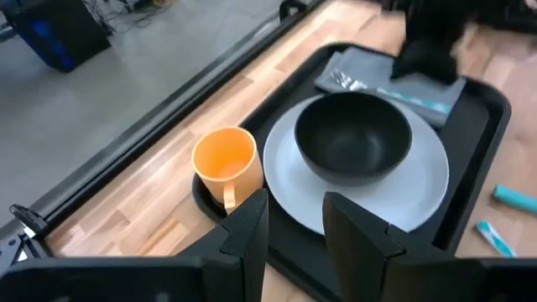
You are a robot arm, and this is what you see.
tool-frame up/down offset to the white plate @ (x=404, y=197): Down 13 centimetres
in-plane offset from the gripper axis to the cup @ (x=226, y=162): Left 8 centimetres, down 10 centimetres
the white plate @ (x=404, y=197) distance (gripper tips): 32 centimetres
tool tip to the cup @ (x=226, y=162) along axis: 28 centimetres
